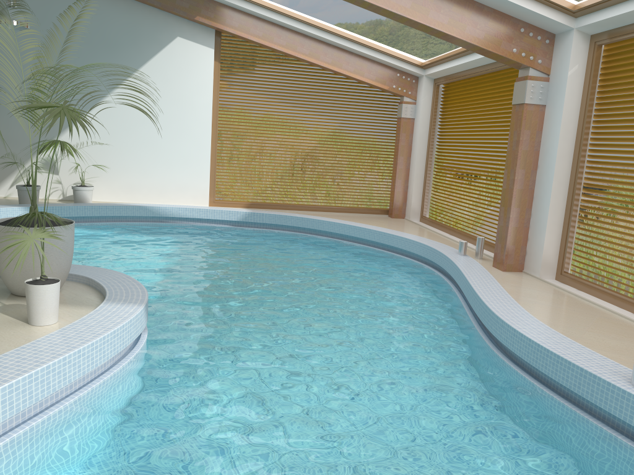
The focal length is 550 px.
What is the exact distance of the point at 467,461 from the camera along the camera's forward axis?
321cm

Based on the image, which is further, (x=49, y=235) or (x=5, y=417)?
(x=49, y=235)

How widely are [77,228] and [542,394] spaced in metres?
8.23

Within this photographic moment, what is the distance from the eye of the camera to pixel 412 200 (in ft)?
38.8

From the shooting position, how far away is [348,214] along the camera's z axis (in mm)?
12228

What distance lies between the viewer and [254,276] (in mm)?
7169

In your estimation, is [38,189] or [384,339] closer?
[384,339]

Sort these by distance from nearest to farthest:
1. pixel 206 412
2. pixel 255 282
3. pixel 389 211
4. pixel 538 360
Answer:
pixel 206 412
pixel 538 360
pixel 255 282
pixel 389 211

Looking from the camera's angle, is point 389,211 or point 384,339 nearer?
point 384,339

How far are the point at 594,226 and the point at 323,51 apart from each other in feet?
22.0

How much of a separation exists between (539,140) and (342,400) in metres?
4.84

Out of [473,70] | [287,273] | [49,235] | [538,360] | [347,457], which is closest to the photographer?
[347,457]

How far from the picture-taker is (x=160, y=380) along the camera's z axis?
13.1ft

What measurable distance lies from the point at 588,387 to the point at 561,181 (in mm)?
3638

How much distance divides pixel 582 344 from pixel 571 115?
10.8 ft

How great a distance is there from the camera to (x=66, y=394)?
3670 millimetres

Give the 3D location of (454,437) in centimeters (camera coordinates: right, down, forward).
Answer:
(87, 126, 346)

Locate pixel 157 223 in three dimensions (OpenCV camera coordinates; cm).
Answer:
(-315, -28, 1085)

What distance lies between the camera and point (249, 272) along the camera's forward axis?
7.39 meters

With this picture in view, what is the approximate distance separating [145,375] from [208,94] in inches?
330

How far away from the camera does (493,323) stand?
5110mm

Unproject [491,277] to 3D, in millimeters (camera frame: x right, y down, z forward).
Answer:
(2082, 477, 6559)

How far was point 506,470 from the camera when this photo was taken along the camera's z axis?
314 cm
